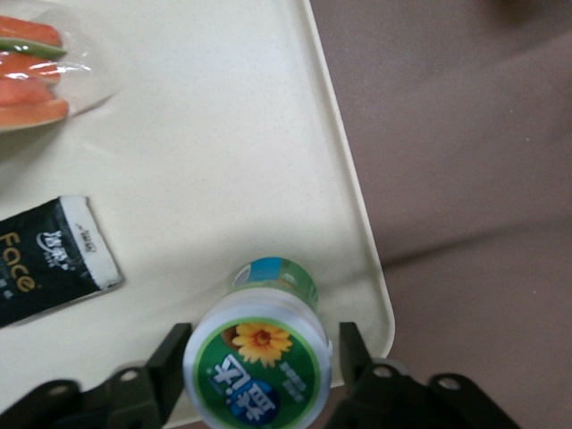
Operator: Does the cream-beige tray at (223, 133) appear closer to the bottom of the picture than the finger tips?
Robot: Nope.
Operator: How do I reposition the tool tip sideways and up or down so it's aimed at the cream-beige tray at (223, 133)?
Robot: Left 2.8 centimetres; up 9.4 centimetres.
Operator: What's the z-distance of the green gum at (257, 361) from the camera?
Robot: 12.0 centimetres.
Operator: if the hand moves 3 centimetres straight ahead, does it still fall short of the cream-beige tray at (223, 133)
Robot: Yep.
